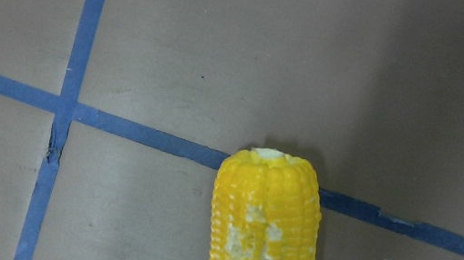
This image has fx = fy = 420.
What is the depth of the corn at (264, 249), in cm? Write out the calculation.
Actual span ~ 5.0 cm
Edge pixels: (209, 247), (317, 251)
Span in the image = sqrt((317 - 209)**2 + (251 - 247)**2) = 108 px
Distance from the camera = focal length * actual span / span in the image = 420 * 5.0 / 108 = 19.4 cm
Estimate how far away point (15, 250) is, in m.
0.241
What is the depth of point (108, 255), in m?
0.237
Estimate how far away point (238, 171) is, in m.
0.188
